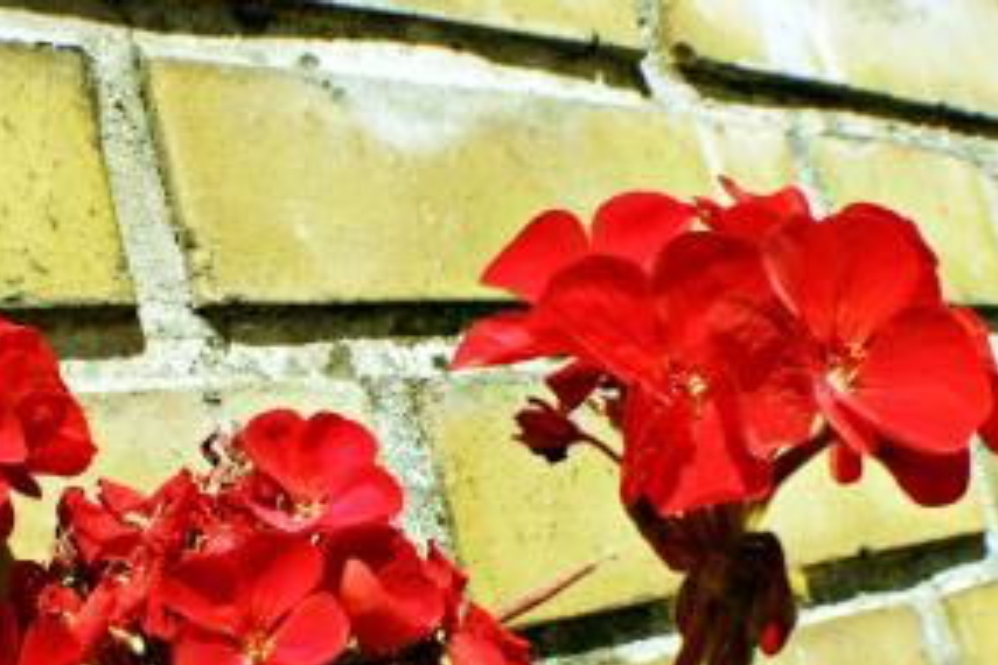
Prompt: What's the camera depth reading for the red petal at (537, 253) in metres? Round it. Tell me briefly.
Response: Close to 0.52 metres.

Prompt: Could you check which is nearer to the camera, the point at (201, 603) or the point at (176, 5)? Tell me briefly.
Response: Looks like the point at (201, 603).

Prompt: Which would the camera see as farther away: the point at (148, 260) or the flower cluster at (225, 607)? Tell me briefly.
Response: The point at (148, 260) is the farther one.

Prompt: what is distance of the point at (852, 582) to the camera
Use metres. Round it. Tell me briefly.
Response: Close to 0.76 metres.

